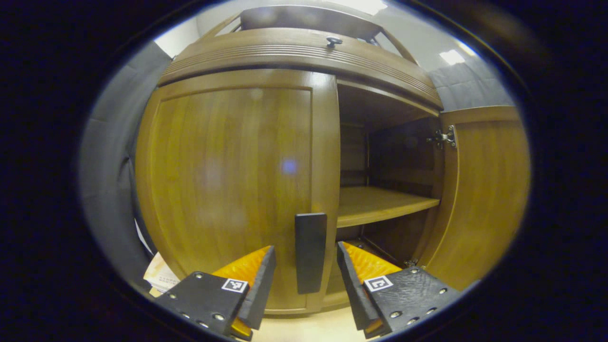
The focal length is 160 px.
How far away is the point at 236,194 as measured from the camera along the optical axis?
15.5 cm

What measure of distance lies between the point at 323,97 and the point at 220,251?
260 millimetres

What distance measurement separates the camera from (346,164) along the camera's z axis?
584 mm

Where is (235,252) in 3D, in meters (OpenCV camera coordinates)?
(-0.087, 0.117, 0.158)

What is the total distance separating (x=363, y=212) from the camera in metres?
0.243

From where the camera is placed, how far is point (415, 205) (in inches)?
9.84

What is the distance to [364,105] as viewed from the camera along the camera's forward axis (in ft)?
0.870

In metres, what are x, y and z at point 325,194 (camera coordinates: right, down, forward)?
(0.026, 0.029, 0.180)

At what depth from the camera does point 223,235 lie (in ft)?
0.500

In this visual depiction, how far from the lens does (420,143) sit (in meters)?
0.315

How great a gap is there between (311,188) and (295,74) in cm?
16.4

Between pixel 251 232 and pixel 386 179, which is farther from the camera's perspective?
pixel 386 179

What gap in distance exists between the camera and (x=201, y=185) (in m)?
0.142

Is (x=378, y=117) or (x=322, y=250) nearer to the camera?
(x=322, y=250)

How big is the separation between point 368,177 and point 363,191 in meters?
0.155

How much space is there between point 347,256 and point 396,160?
438 mm

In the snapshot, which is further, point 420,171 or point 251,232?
point 420,171
